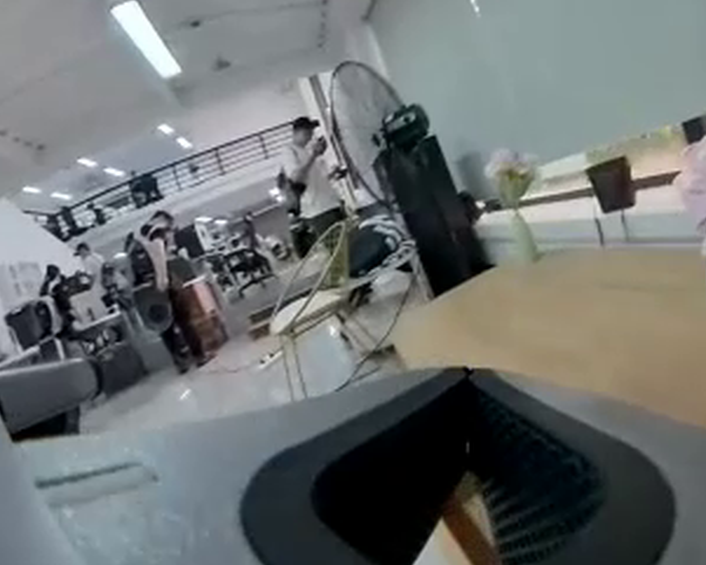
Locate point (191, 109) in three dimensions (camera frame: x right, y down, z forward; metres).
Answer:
(-2.020, -1.909, 3.947)

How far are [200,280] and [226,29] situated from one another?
2.640 meters

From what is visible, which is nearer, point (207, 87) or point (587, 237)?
point (587, 237)

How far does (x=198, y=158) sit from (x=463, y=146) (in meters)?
4.037

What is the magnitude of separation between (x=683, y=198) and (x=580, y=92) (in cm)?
65.1

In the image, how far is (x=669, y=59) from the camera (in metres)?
0.649

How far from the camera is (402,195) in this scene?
1.794 metres

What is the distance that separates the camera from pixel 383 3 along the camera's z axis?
2393 millimetres

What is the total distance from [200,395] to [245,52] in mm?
3297

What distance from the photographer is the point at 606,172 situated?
3.261ft

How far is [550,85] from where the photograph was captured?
3.959ft

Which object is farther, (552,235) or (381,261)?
(381,261)

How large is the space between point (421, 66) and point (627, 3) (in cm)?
178.9

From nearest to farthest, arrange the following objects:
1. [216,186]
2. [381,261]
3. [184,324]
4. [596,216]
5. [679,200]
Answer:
[679,200]
[596,216]
[381,261]
[184,324]
[216,186]

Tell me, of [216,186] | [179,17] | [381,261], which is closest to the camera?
[381,261]

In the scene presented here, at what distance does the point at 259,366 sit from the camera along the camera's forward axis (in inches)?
110.53

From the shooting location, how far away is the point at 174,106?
12.878 ft

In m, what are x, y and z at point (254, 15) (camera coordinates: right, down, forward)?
(-1.088, -2.374, 2.821)

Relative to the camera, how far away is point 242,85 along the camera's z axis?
152.04 inches

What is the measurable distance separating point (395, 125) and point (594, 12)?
950mm

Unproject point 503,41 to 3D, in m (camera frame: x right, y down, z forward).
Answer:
(0.669, -1.165, 1.339)

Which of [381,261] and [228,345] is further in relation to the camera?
[228,345]

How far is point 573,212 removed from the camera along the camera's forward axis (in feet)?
4.214
